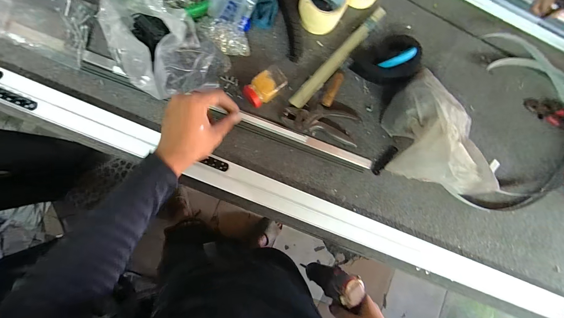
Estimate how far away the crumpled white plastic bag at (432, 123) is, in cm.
53.6
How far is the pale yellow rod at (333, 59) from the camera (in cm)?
57.3
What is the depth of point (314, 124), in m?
0.539
